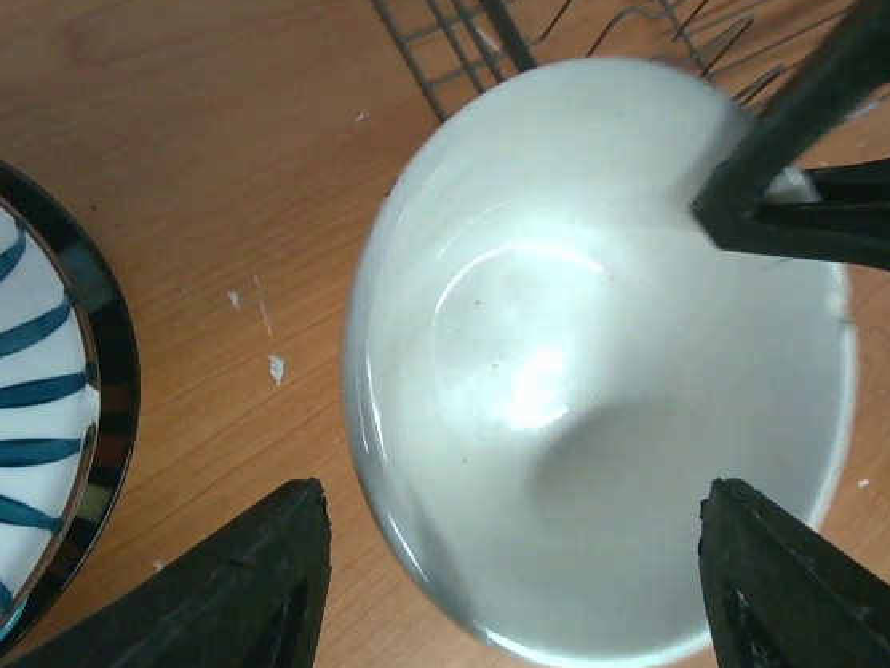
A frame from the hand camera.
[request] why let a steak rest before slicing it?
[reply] So it keeps more of its juices
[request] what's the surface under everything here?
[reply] Brown wood-grain tabletop
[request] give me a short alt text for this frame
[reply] Gripper over a glossy white dish
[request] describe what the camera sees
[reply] Black gripper parts surround a shiny white bowl or plate on a wooden surface, with a blue-striped white dish with a dark rim at the left and a metal wire rack at the top.
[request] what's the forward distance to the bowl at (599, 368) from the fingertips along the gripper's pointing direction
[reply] about 2.9 in
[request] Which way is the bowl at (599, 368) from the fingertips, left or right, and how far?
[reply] 0.9 in to the right
